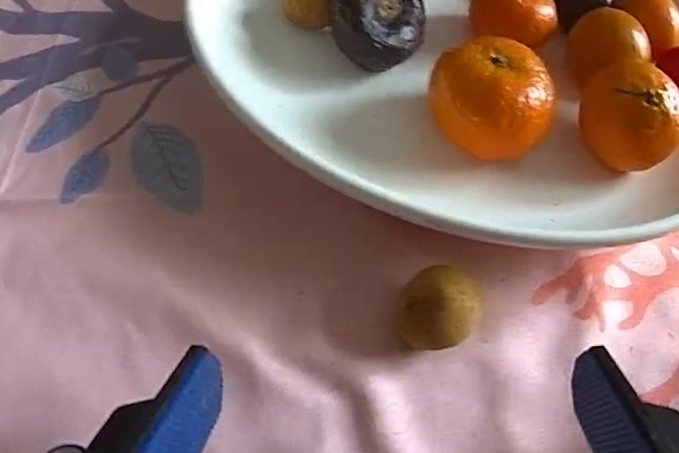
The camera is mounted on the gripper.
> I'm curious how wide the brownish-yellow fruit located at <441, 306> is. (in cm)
2.4 cm
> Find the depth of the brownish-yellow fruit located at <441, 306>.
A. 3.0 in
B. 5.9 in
B
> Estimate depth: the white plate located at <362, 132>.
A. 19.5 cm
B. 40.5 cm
A
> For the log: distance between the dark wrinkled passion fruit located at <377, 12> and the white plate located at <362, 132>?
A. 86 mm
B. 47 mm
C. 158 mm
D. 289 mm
B
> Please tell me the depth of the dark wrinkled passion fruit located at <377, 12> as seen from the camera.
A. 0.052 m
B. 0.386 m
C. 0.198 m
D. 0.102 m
C
